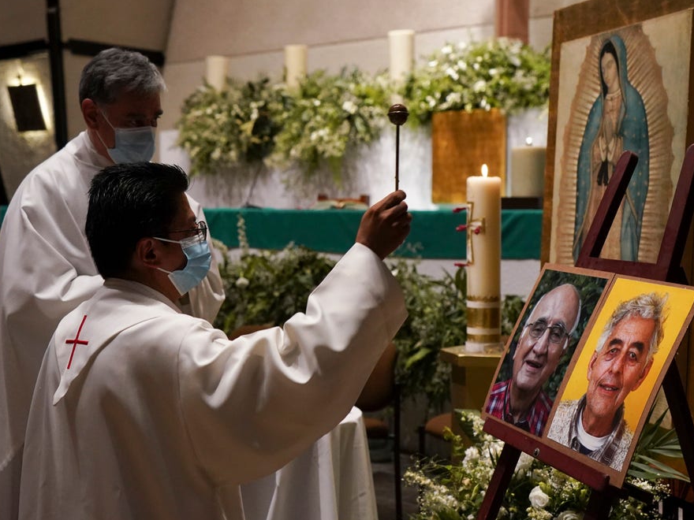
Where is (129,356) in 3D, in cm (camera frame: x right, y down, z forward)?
(-40, 18, 186)

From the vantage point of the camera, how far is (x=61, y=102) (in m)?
11.4

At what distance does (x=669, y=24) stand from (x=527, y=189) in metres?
2.69

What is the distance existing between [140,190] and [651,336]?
1.17m

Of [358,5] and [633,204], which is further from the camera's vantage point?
[358,5]

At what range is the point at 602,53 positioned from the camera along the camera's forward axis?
3.18 m

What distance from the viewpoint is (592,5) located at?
3256 millimetres

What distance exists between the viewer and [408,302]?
5412 millimetres

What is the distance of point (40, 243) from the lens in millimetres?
2932

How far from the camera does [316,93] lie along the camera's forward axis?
752 centimetres

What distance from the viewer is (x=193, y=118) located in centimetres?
805

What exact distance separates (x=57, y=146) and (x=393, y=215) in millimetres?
10205

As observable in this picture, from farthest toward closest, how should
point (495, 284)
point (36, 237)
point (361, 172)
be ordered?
point (361, 172) > point (495, 284) > point (36, 237)

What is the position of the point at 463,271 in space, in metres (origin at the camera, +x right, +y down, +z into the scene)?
(0.62, 0.06, 5.28)

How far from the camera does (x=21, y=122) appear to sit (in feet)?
38.6

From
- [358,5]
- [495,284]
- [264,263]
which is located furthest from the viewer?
[358,5]

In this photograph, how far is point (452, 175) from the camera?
21.6ft

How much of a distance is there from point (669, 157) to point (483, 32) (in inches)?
250

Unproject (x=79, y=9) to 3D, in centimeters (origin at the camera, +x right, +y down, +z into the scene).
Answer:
(-304, -284, 1143)

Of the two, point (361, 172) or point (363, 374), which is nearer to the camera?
point (363, 374)

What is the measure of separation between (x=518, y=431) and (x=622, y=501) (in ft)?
1.50

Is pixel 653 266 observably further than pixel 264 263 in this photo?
No

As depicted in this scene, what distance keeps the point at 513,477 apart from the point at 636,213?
0.88 metres
